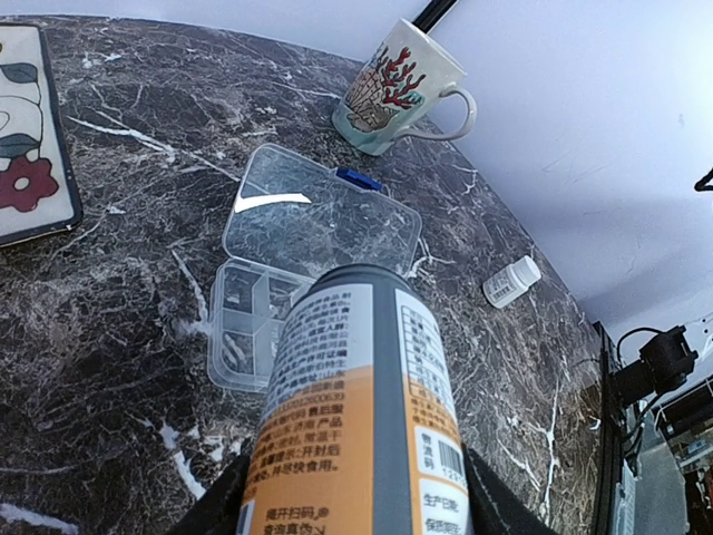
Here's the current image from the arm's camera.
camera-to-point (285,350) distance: 10.1 cm
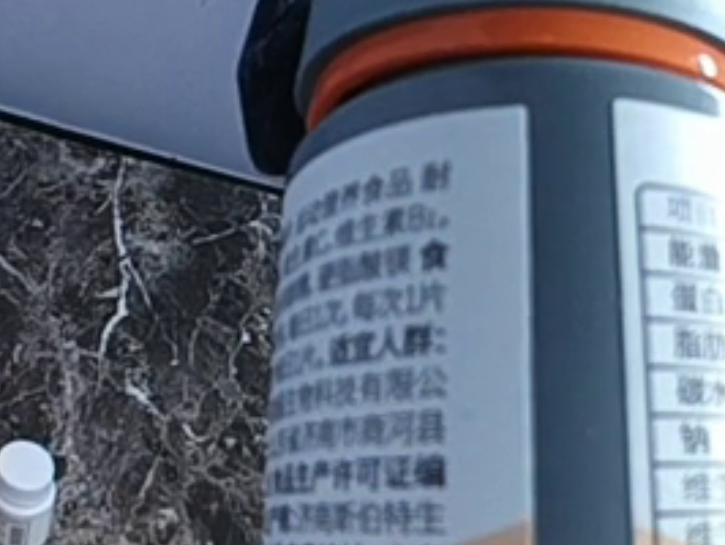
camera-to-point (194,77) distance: 75.4 cm
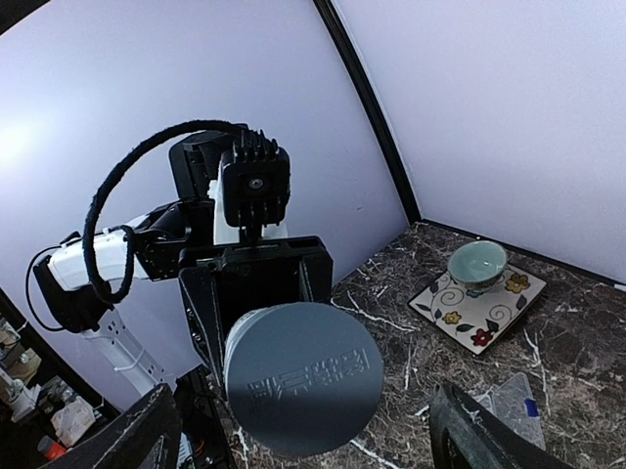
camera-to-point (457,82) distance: 56.3 cm
